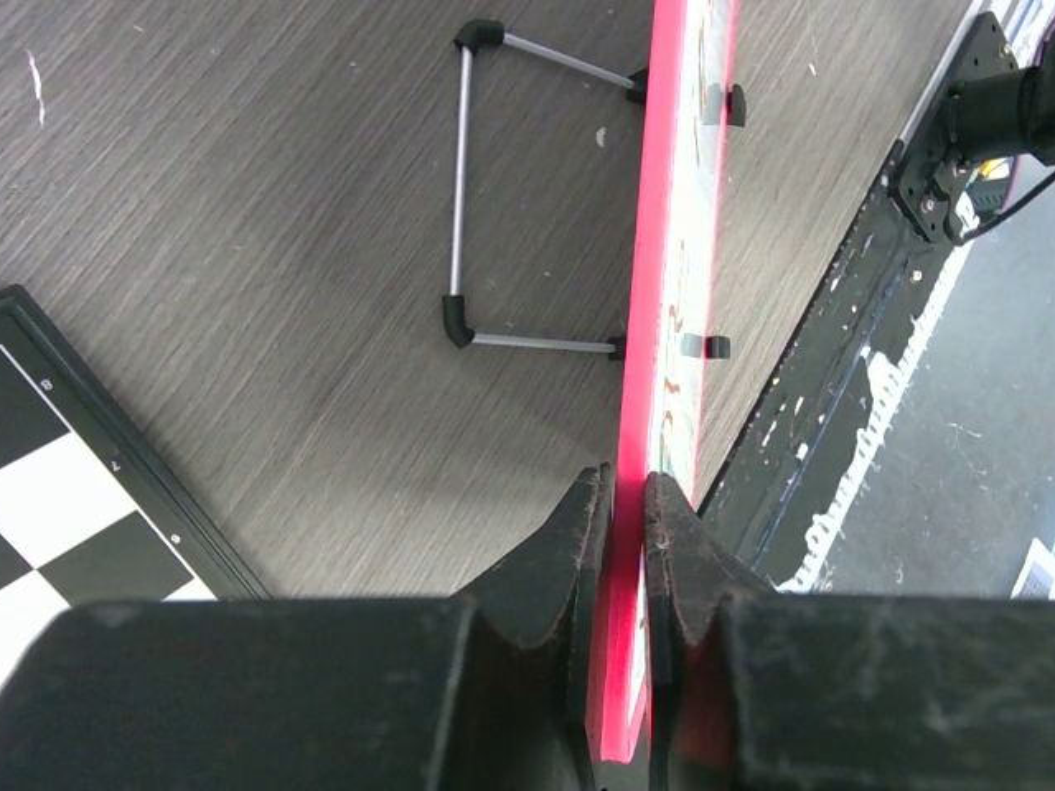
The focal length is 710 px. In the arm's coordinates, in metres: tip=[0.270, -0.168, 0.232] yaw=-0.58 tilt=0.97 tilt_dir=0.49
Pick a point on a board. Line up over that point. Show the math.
Board: pixel (73, 528)
Spot straight below the gripper: (361, 415)
Gap right in the image ≈ -0.107 m
Gap up in the image ≈ -0.034 m
Image right, in the arm's axes = (cos(yaw), sin(yaw)) = (cos(-0.58), sin(-0.58)) = (0.836, -0.548)
Image up, in the arm's axes = (-sin(yaw), cos(yaw)) = (0.548, 0.836)
Move = gap right · image right + gap up · image up = -0.107 · (0.836, -0.548) + (-0.034) · (0.548, 0.836) = (-0.108, 0.030) m
Target = tip + move = (0.270, -0.168) + (-0.108, 0.030) = (0.162, -0.138) m
Length of the move = √((-0.108)² + 0.030²) = 0.112 m
Lined up already (within 0.02 m)? 0.112 ≥ 0.02, so no
